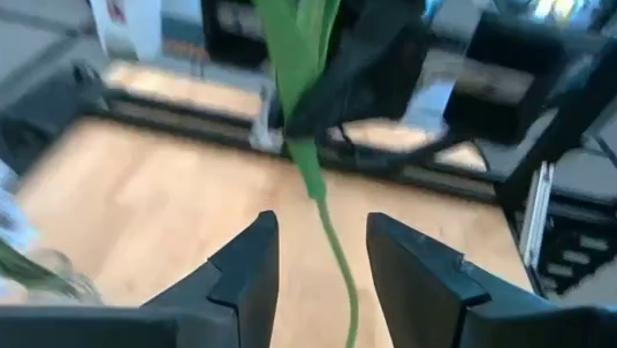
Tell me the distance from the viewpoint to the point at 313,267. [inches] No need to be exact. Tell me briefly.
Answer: About 19 inches.
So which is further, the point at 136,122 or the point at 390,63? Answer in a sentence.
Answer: My answer is the point at 136,122.
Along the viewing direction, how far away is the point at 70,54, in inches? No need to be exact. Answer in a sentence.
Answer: It's about 89 inches away.
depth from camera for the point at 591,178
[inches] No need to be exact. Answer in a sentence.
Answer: It's roughly 94 inches from the lens.
